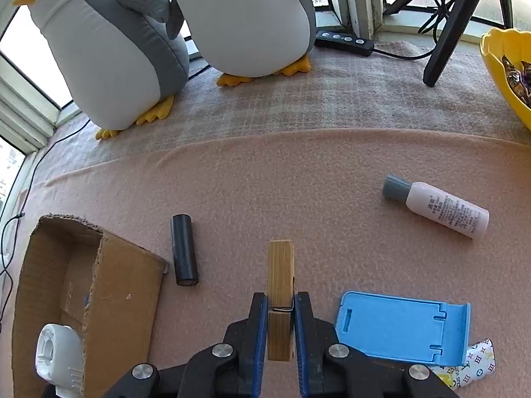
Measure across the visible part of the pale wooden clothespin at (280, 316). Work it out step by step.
Actual span ~ 5.7 cm
Opposite edges: (280, 239), (280, 361)
Span in pixels = 361 - 239 = 122 px
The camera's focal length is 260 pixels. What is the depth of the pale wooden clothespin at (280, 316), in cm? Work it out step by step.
Distance from the camera = focal length * actual span / span in pixels = 260 * 5.7 / 122 = 12.1 cm
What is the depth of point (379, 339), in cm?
12.7
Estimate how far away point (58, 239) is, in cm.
21.2
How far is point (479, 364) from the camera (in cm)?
10.1
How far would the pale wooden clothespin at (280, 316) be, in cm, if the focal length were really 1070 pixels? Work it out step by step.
Distance from the camera = focal length * actual span / span in pixels = 1070 * 5.7 / 122 = 50.0 cm
